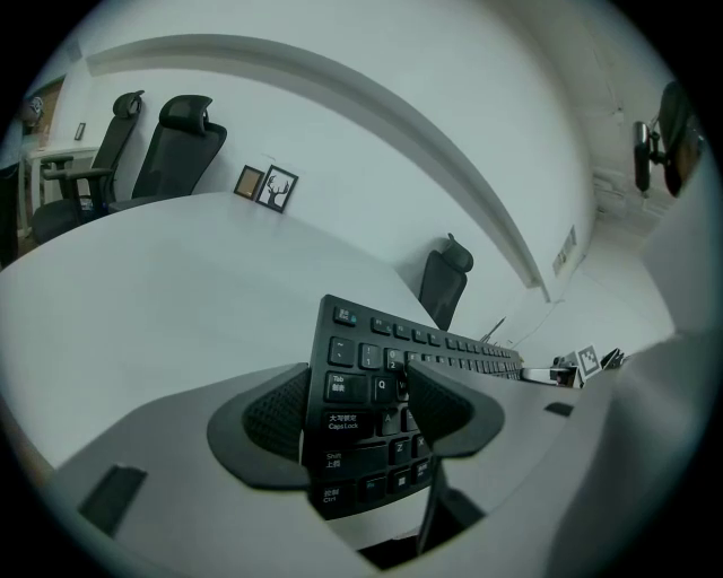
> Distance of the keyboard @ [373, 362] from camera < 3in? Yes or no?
No.
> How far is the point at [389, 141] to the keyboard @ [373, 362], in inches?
35.0
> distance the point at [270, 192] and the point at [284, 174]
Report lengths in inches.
3.9
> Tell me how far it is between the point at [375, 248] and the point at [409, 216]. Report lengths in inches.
9.6
